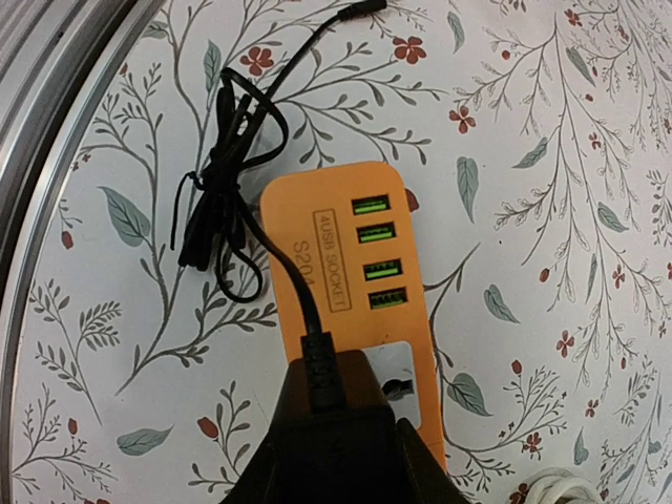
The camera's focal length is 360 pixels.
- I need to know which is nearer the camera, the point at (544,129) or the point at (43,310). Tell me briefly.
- The point at (43,310) is in front.
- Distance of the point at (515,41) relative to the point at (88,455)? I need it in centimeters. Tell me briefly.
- My estimate is 32.6 cm.
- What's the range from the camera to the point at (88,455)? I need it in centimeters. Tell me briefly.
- Roughly 12.2 cm from the viewpoint.
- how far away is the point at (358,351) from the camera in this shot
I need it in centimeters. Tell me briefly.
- It's roughly 11.1 cm from the lens.
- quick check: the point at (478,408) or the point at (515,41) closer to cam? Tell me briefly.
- The point at (478,408) sits closer.
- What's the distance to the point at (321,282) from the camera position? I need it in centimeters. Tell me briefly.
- About 11.5 cm from the camera.
